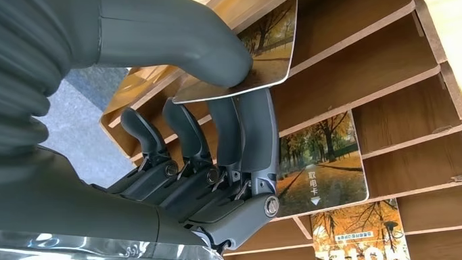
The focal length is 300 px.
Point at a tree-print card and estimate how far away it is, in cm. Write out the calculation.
Position in the image: (360, 244)
Endpoints: (315, 253), (404, 236)
Size in pixels = √((404 − 315)² + (253 − 236)²) = 91 px
True size ≈ 4.9 cm
Depth = focal length × true size / size in pixels = 300 × 4.9 / 91 = 16.2 cm
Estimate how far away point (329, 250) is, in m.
0.17
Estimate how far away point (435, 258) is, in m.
0.15
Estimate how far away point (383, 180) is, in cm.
14.3
